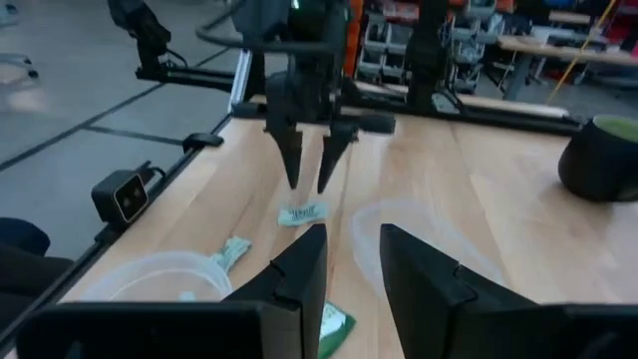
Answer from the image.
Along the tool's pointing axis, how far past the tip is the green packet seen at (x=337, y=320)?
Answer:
0.127 meters
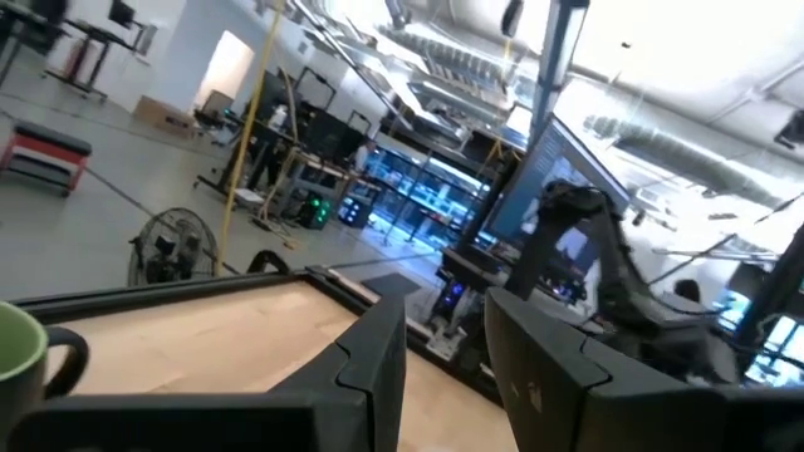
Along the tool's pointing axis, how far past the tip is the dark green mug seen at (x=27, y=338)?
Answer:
0.085 meters
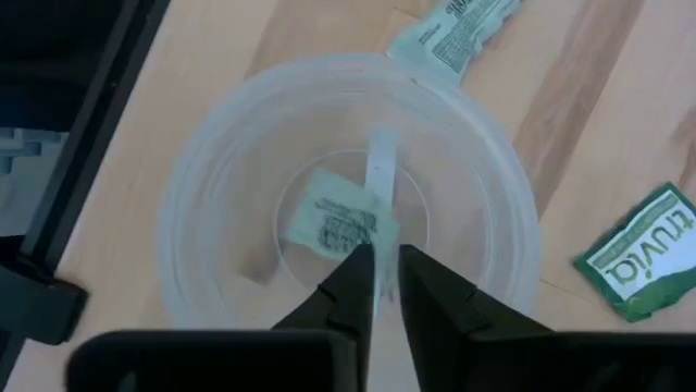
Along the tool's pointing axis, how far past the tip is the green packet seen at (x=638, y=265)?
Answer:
0.027 meters
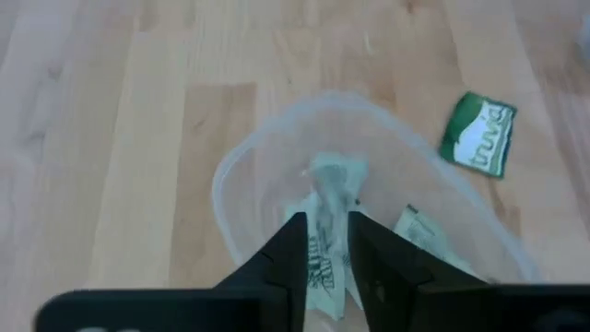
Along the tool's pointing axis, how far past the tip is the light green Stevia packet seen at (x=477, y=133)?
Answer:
0.081 meters
